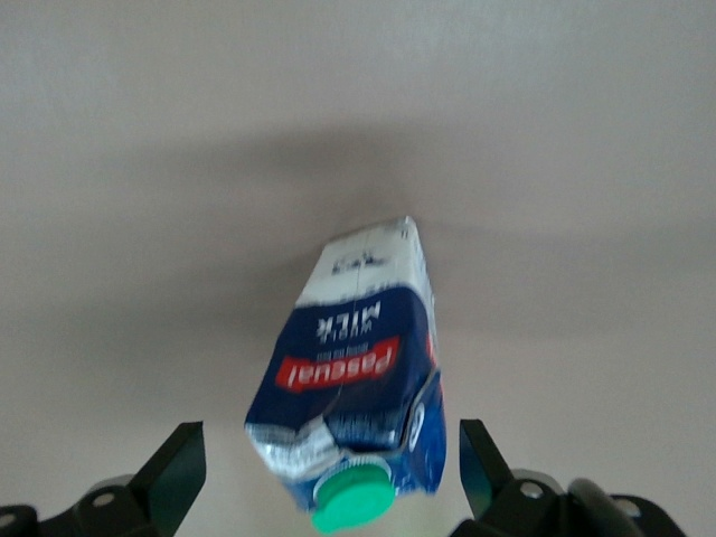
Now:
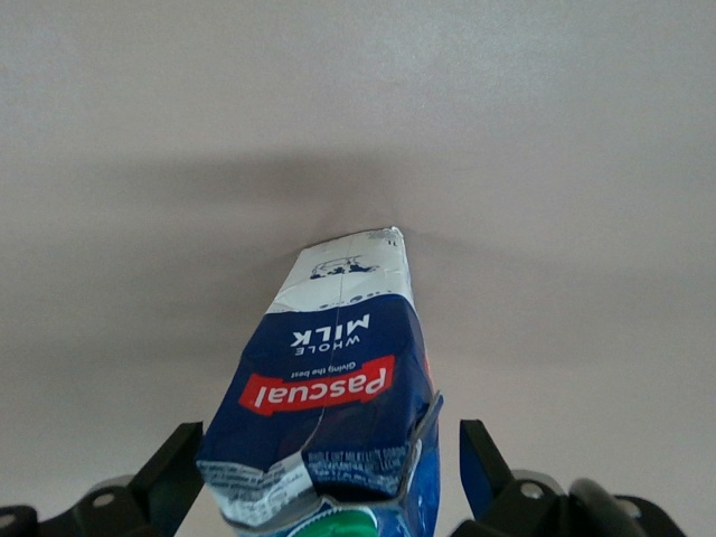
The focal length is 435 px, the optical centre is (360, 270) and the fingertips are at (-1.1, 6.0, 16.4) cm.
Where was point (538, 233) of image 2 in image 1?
[545, 214]
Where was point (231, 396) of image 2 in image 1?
[268, 377]
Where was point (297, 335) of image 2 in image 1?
[321, 321]
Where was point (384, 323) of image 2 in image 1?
[392, 311]
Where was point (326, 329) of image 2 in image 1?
[345, 316]
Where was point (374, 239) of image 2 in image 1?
[388, 231]
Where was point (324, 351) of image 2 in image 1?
[343, 339]
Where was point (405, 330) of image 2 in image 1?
[409, 316]
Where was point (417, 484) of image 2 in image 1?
[423, 442]
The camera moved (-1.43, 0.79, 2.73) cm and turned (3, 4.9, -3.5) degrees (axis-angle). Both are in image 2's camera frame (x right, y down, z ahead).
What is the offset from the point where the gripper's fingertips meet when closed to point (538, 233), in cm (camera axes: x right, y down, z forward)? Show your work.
Same point in image 1: (545, 214)
Lens distortion: small
Without the rotation = (545, 214) rotated by (-3, -4.9, 3.5) degrees = (504, 248)
Shift in x = 504 - 538 = -34 px
Pixels from centre = 504 - 360 = 144 px
Depth = (focal length × move right - pixels from centre × move ahead) / shift = (435 × (-1.43) - 144 × 2.73) / (-34) = (-622.05 - 393.12) / (-34) = -1015.17 / (-34) = 29.9 cm
Right of the camera = (x - centre x) × depth / focal length = (538 - 360) × 29.9 / 435 = 12.2 cm
Down from the camera = (y - centre y) × depth / focal length = (233 - 270) × 29.9 / 435 = -2.5 cm
Offset = (right, down, depth) - fingertips = (12.2, -2.5, 29.9) - (-1.1, 6.0, 16.4) = (13.3, -8.5, 13.5) cm
Would closing now pinch that exact spot? no
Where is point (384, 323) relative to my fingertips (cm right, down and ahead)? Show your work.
Same point in image 1: (392, 311)
Lens distortion: small
Without the rotation = (392, 311) rotated by (-3, -4.9, 3.5) degrees = (352, 335)
Shift in x = 352 - 384 = -32 px
Pixels from centre = 352 - 360 = -8 px
Depth = (focal length × move right - pixels from centre × move ahead) / shift = (435 × (-1.43) - (-8) × 2.73) / (-32) = (-622.05 - (-21.84)) / (-32) = -600.21 / (-32) = 18.8 cm
Right of the camera = (x - centre x) × depth / focal length = (384 - 360) × 18.8 / 435 = 1.0 cm
Down from the camera = (y - centre y) × depth / focal length = (323 - 270) × 18.8 / 435 = 2.3 cm
Offset = (right, down, depth) - fingertips = (1.0, 2.3, 18.8) - (-1.1, 6.0, 16.4) = (2.1, -3.7, 2.4) cm
Would closing now pinch that exact spot? no
